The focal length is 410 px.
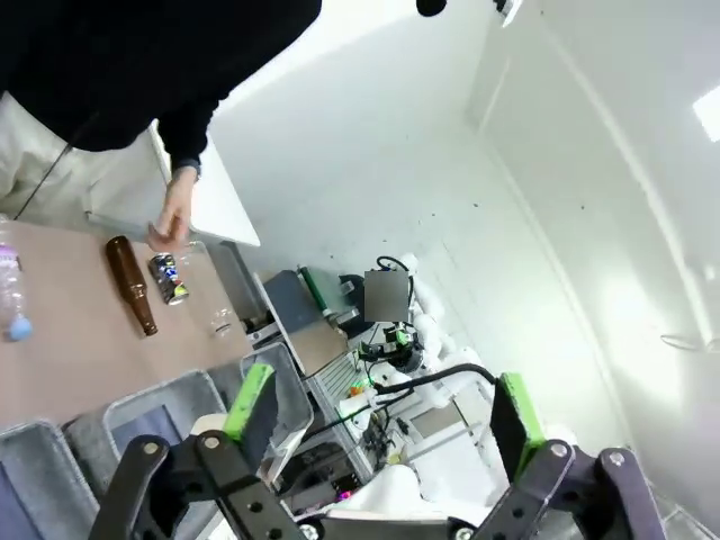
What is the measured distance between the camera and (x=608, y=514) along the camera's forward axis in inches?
3.07

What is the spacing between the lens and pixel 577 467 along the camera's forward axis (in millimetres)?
88

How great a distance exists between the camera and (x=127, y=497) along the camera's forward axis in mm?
71

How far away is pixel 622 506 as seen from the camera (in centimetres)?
7.0

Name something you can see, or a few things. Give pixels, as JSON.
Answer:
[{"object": "blue can", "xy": [170, 278]}]

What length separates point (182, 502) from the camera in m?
0.091

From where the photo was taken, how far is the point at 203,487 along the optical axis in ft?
0.295
